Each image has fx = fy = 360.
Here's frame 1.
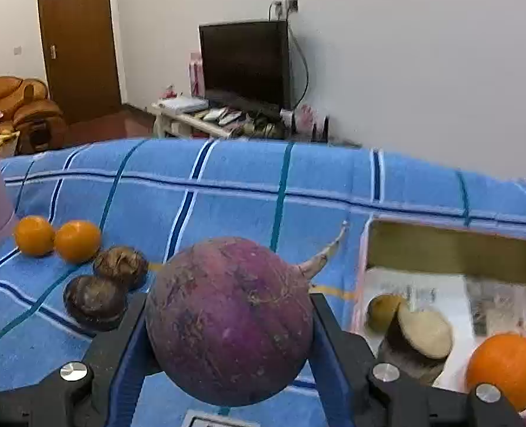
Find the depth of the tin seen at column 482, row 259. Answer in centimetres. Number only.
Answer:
23.4
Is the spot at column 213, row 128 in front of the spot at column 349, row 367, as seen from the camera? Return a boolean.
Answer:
false
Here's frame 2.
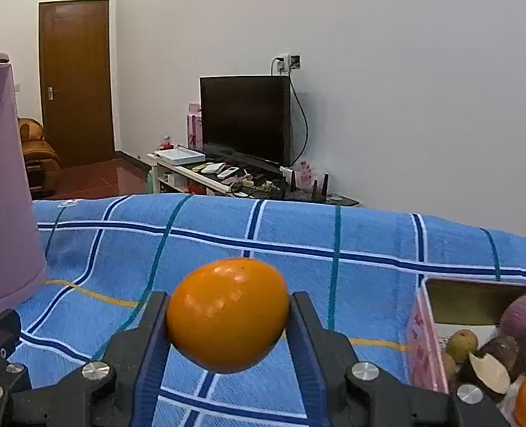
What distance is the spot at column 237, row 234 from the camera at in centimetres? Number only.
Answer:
32.7
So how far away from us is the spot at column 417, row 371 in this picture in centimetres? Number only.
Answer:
20.3
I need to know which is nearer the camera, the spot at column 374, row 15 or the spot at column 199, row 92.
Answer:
spot at column 374, row 15
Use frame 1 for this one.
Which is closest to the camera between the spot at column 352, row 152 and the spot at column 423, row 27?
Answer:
spot at column 352, row 152
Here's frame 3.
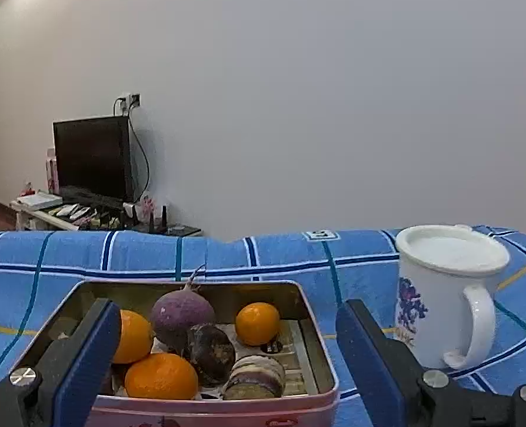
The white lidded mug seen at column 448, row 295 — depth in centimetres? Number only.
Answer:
23.1
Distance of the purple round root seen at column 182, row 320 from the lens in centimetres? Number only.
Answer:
26.0
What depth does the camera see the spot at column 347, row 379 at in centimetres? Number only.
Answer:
25.1
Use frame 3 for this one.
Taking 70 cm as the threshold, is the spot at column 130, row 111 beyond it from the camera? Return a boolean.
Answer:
true
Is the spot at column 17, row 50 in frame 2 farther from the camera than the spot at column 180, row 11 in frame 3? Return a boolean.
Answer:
true
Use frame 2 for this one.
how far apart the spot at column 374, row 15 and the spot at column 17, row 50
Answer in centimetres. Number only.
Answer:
383.2
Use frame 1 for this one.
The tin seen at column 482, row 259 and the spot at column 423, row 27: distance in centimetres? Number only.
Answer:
120.1
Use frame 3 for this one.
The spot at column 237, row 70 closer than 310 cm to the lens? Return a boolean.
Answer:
true
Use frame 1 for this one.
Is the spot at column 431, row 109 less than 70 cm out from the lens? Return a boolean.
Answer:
false
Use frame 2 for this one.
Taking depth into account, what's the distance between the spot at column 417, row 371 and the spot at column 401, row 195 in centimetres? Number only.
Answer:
130.8
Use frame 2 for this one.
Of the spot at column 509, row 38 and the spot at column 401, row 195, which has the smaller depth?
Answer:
spot at column 509, row 38
